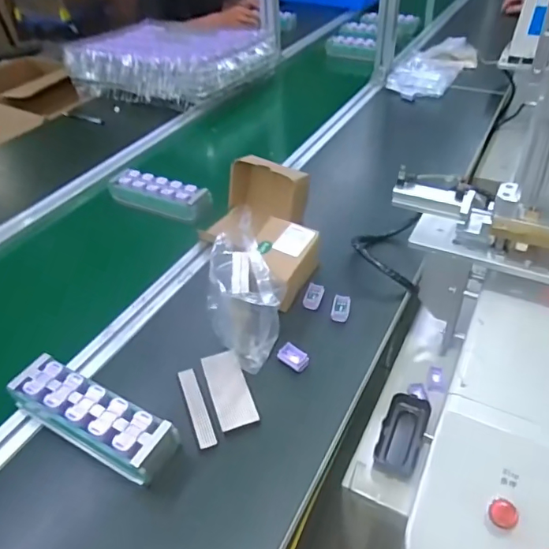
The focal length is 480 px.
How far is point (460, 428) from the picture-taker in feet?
1.55

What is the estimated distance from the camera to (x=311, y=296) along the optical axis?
65.9 cm

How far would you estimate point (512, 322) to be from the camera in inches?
22.21

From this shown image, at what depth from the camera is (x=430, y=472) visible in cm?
47.2

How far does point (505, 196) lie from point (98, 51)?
1.08 metres

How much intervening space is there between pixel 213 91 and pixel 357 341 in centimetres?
78.3

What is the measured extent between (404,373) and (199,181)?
780mm

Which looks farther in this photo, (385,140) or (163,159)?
(385,140)

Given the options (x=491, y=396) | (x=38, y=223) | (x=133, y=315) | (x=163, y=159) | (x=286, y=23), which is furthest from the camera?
(x=286, y=23)

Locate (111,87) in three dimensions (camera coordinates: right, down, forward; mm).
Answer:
(-420, -481, 1231)

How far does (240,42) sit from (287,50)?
0.857 feet

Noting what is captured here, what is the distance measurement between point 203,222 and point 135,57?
574mm

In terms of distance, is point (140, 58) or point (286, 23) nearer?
point (140, 58)

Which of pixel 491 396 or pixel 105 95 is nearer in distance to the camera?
pixel 491 396

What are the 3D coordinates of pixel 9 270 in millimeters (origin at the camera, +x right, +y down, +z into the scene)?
(-474, -6, 854)

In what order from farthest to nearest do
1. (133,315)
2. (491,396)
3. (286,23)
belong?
(286,23), (133,315), (491,396)

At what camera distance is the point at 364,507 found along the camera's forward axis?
59.8cm

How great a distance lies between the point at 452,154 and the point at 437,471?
957 millimetres

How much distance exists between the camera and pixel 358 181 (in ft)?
4.14

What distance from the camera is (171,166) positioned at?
1.14m

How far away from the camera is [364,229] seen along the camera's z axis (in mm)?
1299

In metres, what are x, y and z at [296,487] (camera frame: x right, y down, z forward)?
(0.021, 0.210, 0.472)

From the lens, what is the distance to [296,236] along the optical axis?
0.69 meters
